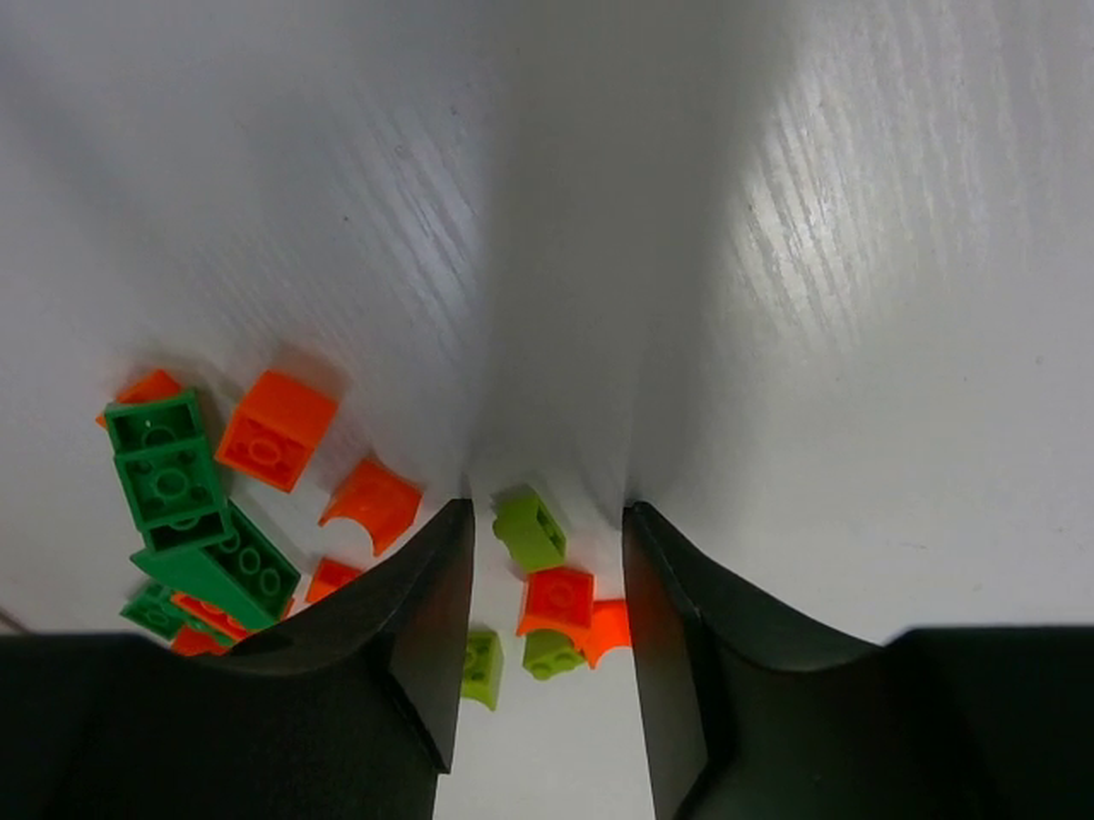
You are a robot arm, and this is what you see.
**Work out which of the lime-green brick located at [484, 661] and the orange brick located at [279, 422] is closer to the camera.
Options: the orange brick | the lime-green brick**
the orange brick

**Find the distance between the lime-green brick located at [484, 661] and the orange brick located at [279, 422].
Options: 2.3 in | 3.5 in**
3.5 in

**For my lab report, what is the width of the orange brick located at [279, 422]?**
0.6 in.

